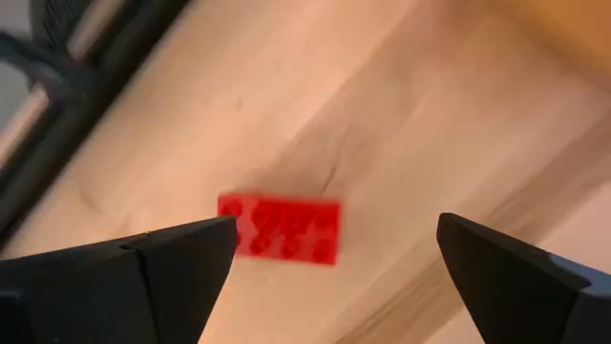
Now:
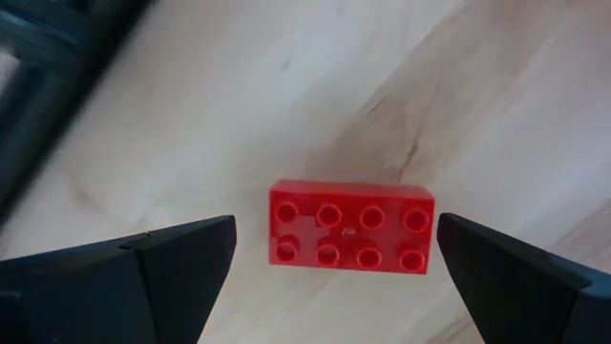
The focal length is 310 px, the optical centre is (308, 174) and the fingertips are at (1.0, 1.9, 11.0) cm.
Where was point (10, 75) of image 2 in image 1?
[42, 108]
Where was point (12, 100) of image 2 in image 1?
[42, 126]
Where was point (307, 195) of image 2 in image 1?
[251, 202]
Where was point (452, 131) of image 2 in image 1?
[363, 158]
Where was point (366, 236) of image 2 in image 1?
[296, 234]
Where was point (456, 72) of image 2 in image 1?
[362, 116]
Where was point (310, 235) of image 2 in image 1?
[252, 232]
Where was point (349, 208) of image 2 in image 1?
[285, 213]
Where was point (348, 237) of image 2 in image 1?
[282, 235]
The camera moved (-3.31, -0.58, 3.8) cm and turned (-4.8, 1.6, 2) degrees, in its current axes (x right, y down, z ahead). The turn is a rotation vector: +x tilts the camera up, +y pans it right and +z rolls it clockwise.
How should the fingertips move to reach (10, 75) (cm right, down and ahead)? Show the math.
In image 1: (42, 108)
Lens distortion: small
With the camera's turn undone = (42, 108) rotated by (4.8, -1.6, -2) degrees = (18, 88)
Parallax in y = 88 - 75 = 13 px
Pixels from centre = 88 - 174 = -86 px
Depth = (focal length * move down - pixels from centre * move ahead) / parallax = (310 * (-0.58) - (-86) * 3.8) / 13 = (-179.8 - (-326.8)) / 13 = 147 / 13 = 11.3 cm
Right of the camera = (x - centre x) * depth / focal length = (10 - 308) * 11.3 / 310 = -10.9 cm
Down from the camera = (y - centre y) * depth / focal length = (75 - 174) * 11.3 / 310 = -3.6 cm
From the fingertips = (right, down, depth) - fingertips = (-10.9, -3.6, 11.3) - (1.0, 1.9, 11.0) = (-11.9, -5.5, 0.3) cm
Is that point where the fingertips would close? no
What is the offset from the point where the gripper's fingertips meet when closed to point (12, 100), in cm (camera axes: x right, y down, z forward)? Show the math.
In image 1: (42, 126)
Lens distortion: small
With the camera's turn undone = (42, 126) rotated by (4.8, -1.6, -2) degrees = (20, 107)
Parallax in x = 20 - 12 = 8 px, too small to triangulate
Estimated depth ~ 10.7 cm
Right of the camera = (x - centre x) * depth / focal length = (12 - 308) * 10.7 / 310 = -10.2 cm
Down from the camera = (y - centre y) * depth / focal length = (100 - 174) * 10.7 / 310 = -2.6 cm
From the fingertips = (right, down, depth) - fingertips = (-10.2, -2.6, 10.7) - (1.0, 1.9, 11.0) = (-11.2, -4.5, -0.3) cm
Is that point where the fingertips would close? no
